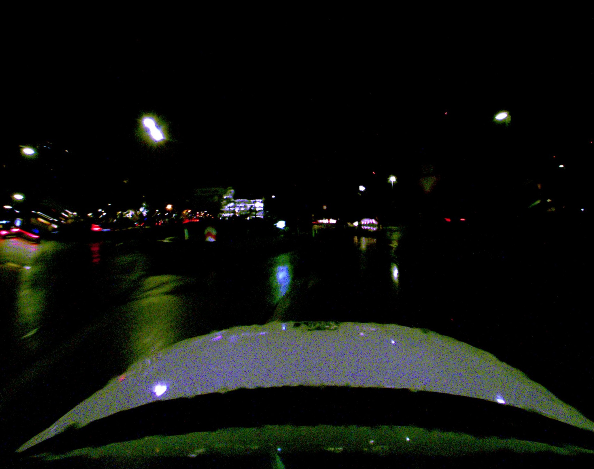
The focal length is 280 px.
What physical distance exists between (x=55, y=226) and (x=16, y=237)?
504 centimetres

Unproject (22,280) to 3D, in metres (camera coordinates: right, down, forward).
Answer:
(-7.15, 1.16, 7.79)

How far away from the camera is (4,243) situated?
31.5m

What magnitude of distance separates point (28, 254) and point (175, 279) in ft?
131

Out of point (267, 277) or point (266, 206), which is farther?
point (266, 206)

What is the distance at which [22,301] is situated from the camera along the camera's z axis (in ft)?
19.2

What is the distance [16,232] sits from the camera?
32.0 metres

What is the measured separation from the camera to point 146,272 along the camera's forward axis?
8.55 m

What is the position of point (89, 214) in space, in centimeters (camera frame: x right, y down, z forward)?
(-2767, -280, 3877)

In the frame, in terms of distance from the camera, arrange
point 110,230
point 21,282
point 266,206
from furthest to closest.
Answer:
point 266,206 → point 110,230 → point 21,282

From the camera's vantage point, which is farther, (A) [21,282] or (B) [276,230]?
(B) [276,230]

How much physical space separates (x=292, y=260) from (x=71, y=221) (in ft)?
132

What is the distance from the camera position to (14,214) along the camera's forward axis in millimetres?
34395

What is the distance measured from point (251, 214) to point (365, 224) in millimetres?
13600

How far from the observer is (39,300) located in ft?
19.0

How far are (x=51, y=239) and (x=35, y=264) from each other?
124 inches

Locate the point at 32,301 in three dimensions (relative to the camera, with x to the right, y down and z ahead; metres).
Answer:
(-5.08, 1.26, 5.76)

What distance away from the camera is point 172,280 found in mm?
7295

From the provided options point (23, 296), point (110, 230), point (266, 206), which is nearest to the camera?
point (23, 296)

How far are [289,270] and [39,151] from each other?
4210cm

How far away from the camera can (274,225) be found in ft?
110

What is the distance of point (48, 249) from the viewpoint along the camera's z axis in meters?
36.6
